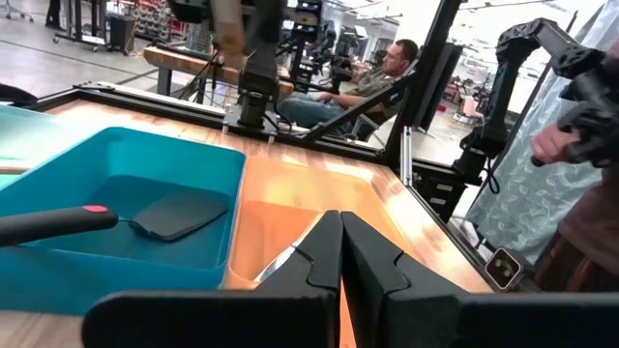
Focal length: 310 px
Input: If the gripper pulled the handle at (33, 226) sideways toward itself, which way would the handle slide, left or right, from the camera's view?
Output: right
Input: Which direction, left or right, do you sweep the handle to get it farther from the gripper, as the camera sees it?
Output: left
